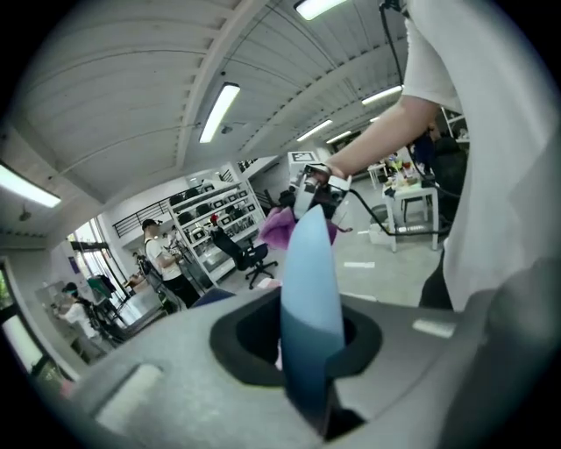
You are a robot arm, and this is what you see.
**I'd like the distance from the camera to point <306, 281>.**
0.088 meters.

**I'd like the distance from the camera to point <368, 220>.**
2.409 meters.

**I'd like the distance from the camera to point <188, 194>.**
2.377 meters.

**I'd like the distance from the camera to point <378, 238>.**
1.709 meters.

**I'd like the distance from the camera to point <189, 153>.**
2.333 meters.

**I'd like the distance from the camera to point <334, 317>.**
0.069 meters.

